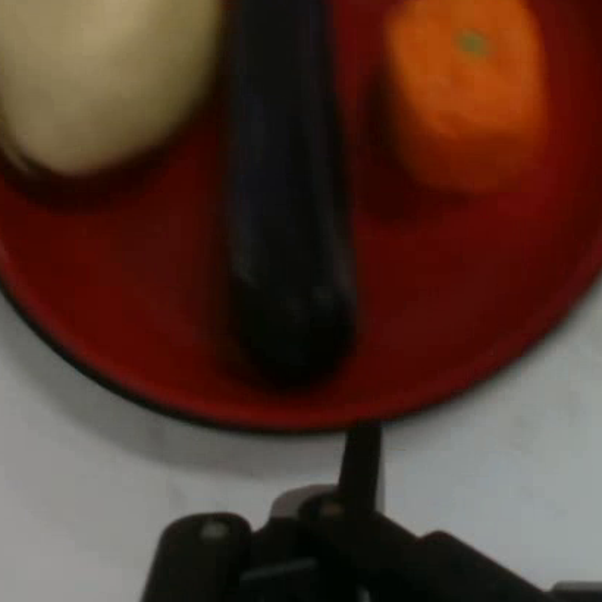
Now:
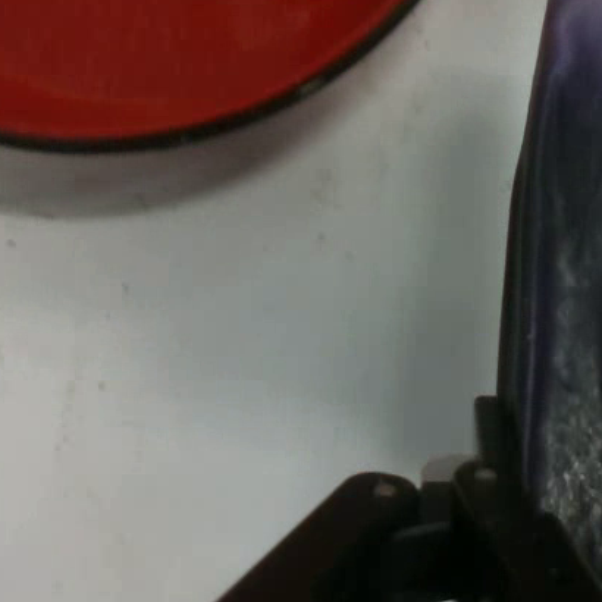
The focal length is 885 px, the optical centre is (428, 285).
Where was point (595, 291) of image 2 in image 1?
out of view
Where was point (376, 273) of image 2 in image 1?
[584, 521]
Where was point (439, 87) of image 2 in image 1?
out of view
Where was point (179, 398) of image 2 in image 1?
out of view
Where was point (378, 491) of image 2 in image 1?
on the gripper
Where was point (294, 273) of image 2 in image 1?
[502, 522]
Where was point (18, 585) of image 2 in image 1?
out of view
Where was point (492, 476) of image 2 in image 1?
on the gripper
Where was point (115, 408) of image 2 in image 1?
out of view
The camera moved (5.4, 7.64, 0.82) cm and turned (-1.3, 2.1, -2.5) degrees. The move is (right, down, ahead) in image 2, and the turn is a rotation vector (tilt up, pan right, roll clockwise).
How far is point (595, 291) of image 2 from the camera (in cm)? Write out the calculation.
Same point in image 1: out of view, so can't triangulate
Depth ~ 16.6 cm
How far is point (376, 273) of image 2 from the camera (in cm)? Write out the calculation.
Same point in image 1: (584, 521)
Lens distortion: small
Corrected for the turn = (584, 521) rotated by (1.3, -2.1, 2.5) degrees = (540, 504)
Shift in y = 504 - 273 = 231 px
Pixels from centre = 504 - 285 = 219 px
Depth = (focal length * move down - pixels from centre * move ahead) / shift = (885 * 7.64 - 219 * 0.82) / 231 = (6761.4 - 179.58) / 231 = 6581.82 / 231 = 28.5 cm
